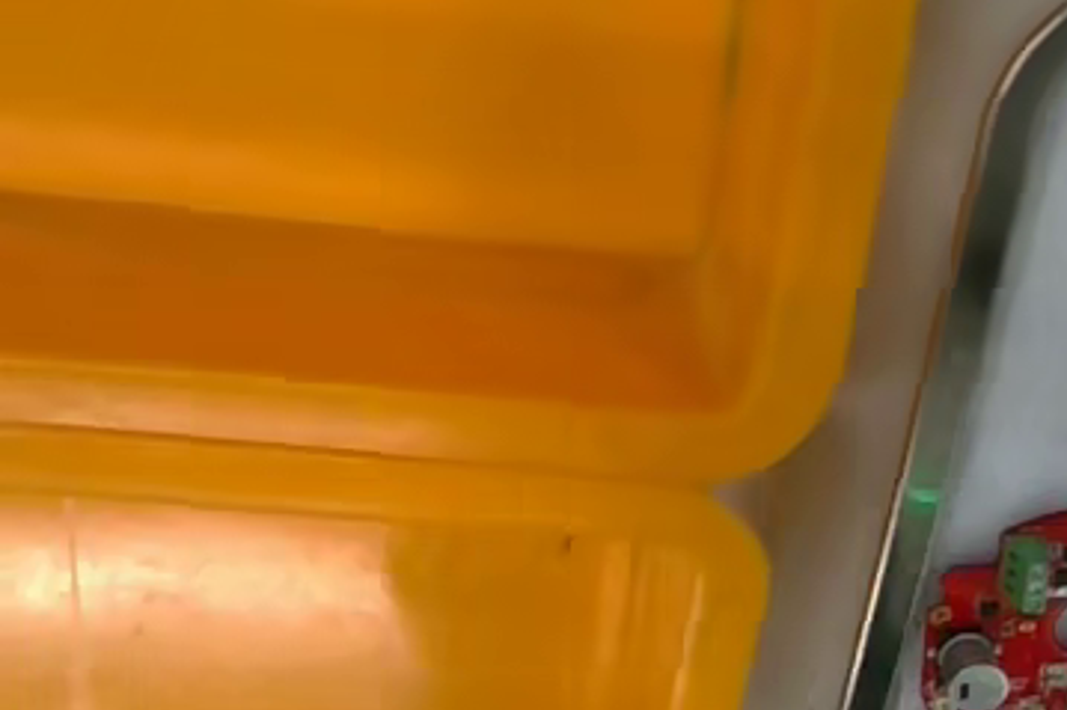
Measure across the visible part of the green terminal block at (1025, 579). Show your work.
Real size: about 2.1 cm
Edge pixels: (1025, 536), (1025, 613)
Size in the image = 613 - 536 = 77 px
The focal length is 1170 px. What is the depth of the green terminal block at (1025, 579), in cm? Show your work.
Depth = focal length * real size / size in the image = 1170 * 2.1 / 77 = 31.9 cm
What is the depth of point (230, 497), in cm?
23.0
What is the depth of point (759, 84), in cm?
25.6
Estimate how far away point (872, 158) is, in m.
0.211
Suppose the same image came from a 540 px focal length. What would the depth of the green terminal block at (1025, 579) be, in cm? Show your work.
Depth = focal length * real size / size in the image = 540 * 2.1 / 77 = 14.7 cm
